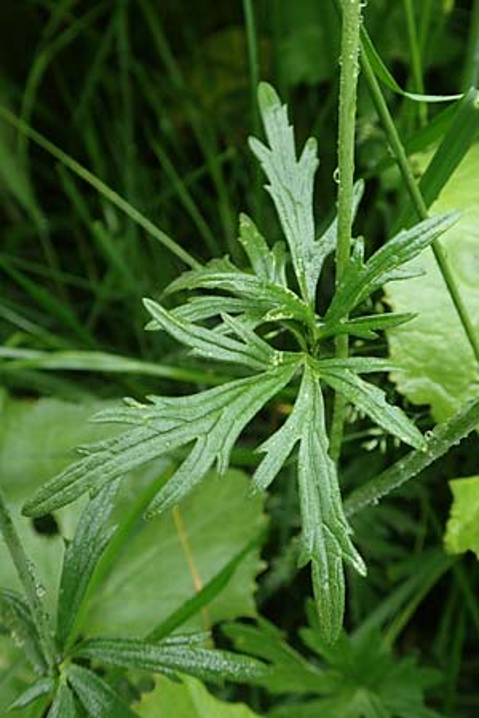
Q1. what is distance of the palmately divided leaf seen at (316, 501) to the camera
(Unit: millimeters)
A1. 369

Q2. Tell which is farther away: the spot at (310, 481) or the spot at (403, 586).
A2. spot at (403, 586)

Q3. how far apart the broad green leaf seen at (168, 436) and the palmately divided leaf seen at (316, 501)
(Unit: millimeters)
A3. 35

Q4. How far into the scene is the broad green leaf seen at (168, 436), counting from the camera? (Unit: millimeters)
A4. 371

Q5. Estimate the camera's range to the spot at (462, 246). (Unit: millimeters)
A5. 444

